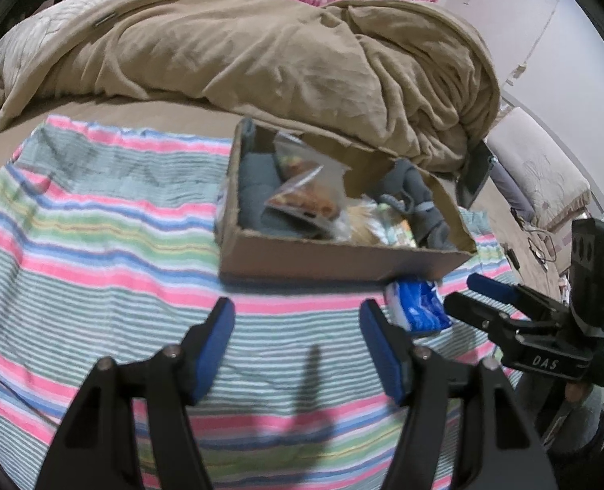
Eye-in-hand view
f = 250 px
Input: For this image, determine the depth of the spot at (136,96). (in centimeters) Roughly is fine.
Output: About 29 cm.
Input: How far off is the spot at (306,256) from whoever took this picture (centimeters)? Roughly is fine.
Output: About 17 cm.
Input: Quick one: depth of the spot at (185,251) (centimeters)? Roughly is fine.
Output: About 18 cm.
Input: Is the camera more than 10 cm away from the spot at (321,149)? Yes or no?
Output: Yes.
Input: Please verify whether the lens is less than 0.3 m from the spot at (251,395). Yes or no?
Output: Yes.
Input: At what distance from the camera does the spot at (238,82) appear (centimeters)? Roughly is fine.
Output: About 33 cm.
